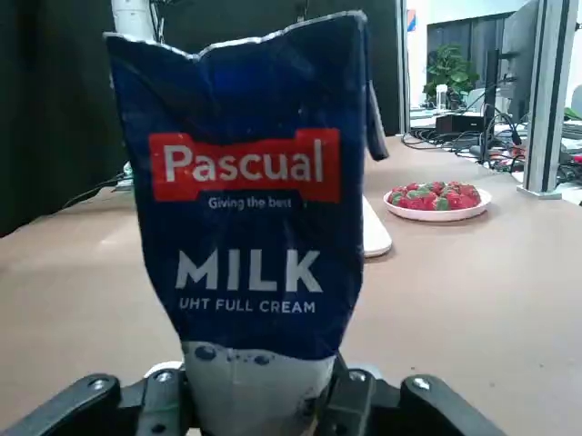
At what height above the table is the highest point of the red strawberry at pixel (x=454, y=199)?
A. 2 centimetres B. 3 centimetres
B. 3 centimetres
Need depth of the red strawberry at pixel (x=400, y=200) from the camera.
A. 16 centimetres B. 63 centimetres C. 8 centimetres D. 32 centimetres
B. 63 centimetres
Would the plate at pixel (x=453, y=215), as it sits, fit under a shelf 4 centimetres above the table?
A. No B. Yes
B. Yes
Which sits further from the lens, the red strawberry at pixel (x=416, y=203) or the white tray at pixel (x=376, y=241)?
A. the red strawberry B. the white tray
A. the red strawberry
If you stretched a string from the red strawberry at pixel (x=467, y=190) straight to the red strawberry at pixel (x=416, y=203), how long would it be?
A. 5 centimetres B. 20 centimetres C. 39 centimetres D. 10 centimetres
D. 10 centimetres
